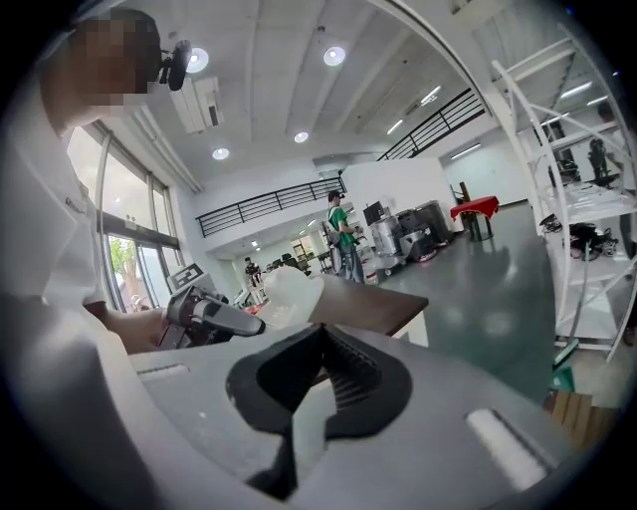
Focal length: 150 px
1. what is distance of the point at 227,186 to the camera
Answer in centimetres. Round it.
463
